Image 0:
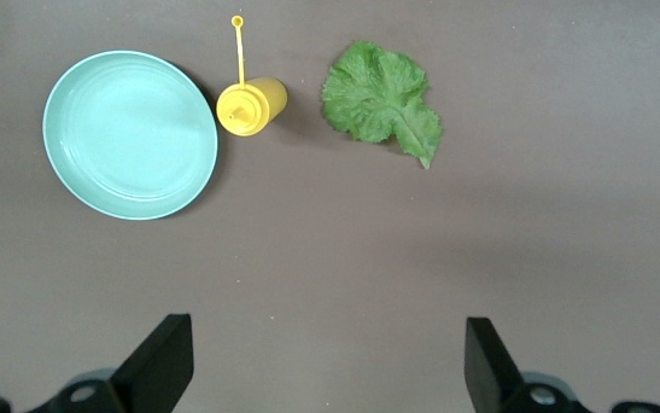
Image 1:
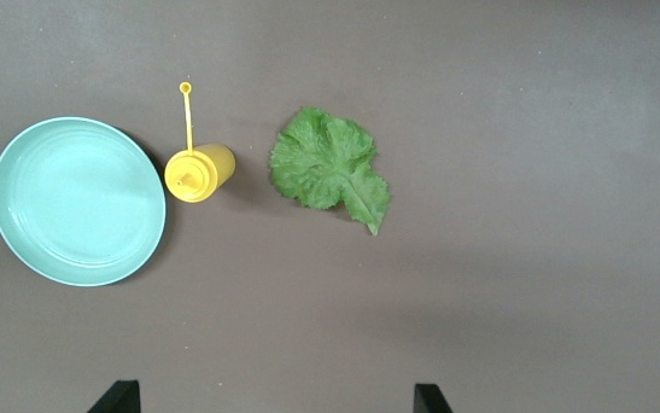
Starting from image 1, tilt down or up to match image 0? Down.
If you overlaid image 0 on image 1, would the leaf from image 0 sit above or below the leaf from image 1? Above.
